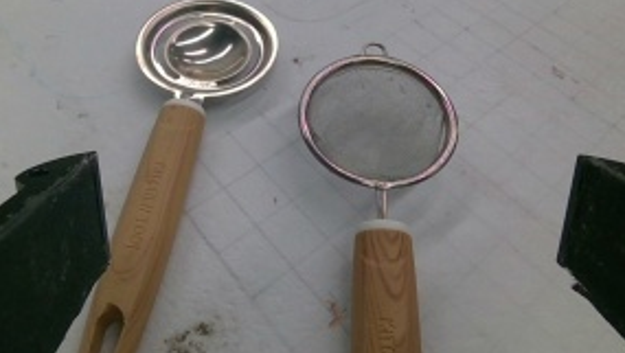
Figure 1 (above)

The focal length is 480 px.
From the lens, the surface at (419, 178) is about 20.1 centimeters away.
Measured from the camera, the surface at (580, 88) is 26.4 centimeters away.
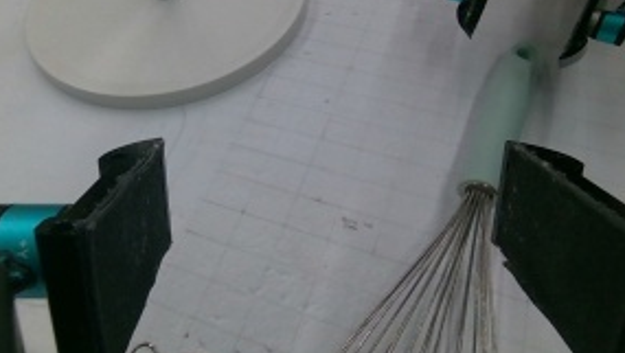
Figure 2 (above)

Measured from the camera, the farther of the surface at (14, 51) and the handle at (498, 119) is the surface at (14, 51).
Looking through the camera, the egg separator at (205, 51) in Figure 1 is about 24.0 centimeters away.
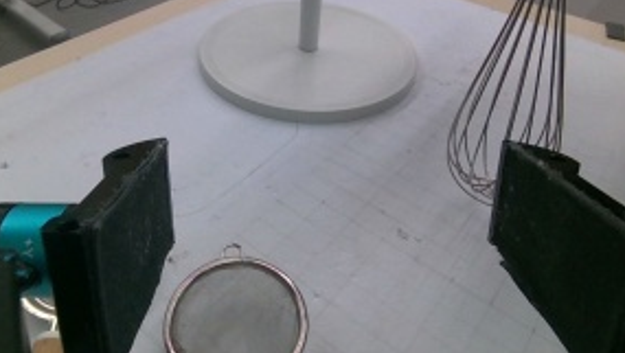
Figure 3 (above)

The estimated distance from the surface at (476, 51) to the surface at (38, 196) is 42.4 centimeters.
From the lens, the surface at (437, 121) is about 40.2 centimeters away.
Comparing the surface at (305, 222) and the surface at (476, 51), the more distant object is the surface at (476, 51).
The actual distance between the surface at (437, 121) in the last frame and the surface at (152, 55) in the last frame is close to 27.2 centimeters.
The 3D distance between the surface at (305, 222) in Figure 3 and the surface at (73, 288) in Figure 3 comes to 24.9 centimeters.
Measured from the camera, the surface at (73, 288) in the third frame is 6.6 centimeters away.
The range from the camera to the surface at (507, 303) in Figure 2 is 22.7 centimeters.
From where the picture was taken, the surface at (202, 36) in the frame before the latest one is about 31.0 centimeters away.
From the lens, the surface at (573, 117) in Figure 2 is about 28.2 centimeters away.
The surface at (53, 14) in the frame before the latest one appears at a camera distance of 32.6 centimeters.
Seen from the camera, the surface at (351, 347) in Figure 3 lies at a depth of 25.6 centimeters.
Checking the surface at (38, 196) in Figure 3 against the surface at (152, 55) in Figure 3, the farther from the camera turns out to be the surface at (152, 55) in Figure 3.
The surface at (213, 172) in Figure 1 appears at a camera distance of 21.5 centimeters.
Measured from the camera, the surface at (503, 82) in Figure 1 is 26.2 centimeters away.
